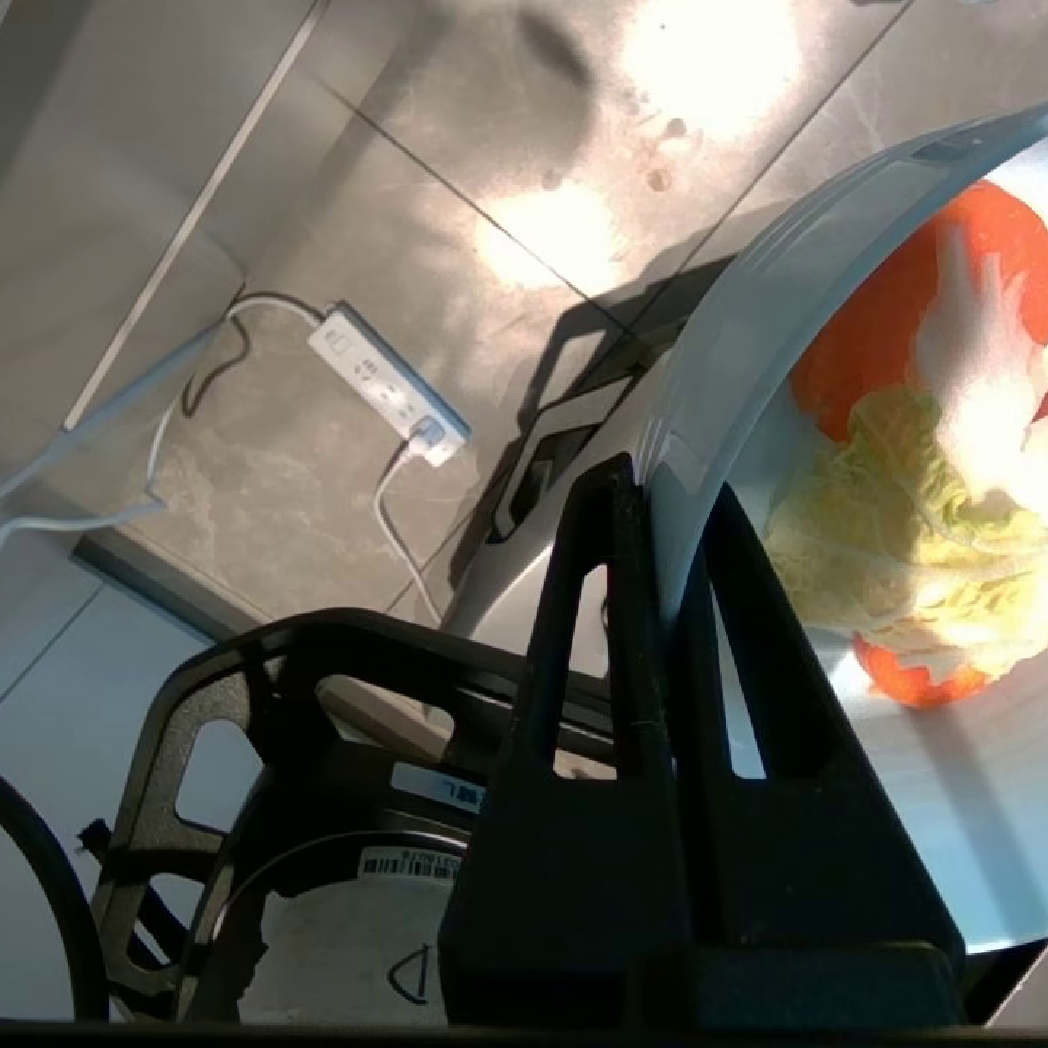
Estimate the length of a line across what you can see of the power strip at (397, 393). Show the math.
Actual span ≈ 20.9 cm
Opposite edges: (325, 320), (456, 452)
Span in pixels = √((456 − 325)² + (452 − 320)²) = 186 px
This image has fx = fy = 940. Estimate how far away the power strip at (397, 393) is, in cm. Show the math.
Depth = focal length × actual span ÷ span in pixels = 940 × 20.9 ÷ 186 = 105.6 cm
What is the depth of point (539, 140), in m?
0.97
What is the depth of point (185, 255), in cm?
66.8
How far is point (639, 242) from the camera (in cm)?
101.3
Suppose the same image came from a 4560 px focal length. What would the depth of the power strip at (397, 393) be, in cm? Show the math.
Depth = focal length × actual span ÷ span in pixels = 4560 × 20.9 ÷ 186 = 512.4 cm
